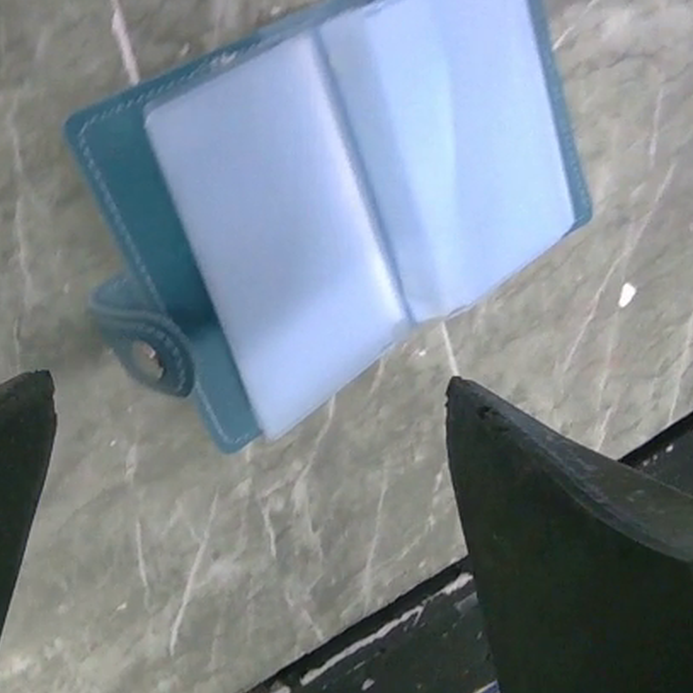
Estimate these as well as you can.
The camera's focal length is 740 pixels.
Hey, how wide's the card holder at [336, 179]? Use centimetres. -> 9.9 cm.
